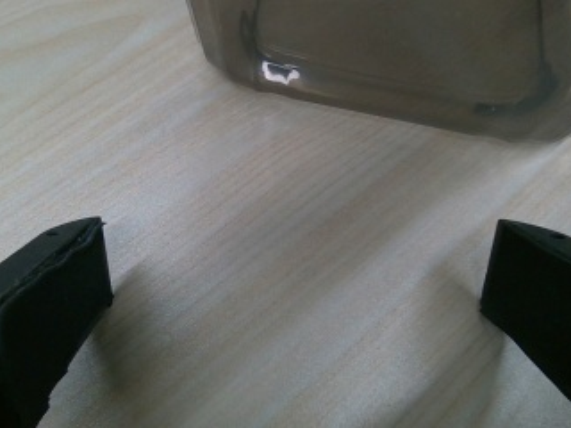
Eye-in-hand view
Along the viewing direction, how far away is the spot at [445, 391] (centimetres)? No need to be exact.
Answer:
Approximately 9cm.
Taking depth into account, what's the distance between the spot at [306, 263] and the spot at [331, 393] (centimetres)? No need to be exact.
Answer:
Approximately 3cm.
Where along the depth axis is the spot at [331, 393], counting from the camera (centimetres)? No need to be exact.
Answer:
Approximately 9cm.
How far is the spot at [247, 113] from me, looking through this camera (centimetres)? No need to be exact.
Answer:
Approximately 13cm.
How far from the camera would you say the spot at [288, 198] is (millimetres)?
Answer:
Approximately 113mm.
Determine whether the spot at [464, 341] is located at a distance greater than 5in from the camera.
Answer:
Nope.
